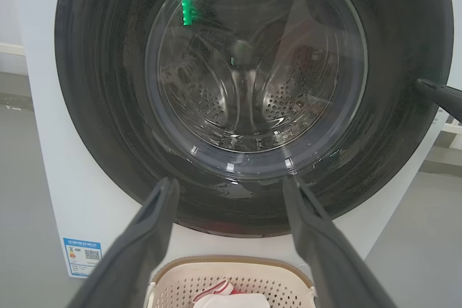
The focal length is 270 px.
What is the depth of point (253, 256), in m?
0.512
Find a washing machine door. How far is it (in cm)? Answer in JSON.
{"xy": [397, 29], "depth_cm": 30.1}
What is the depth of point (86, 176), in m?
0.411
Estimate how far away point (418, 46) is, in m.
0.304
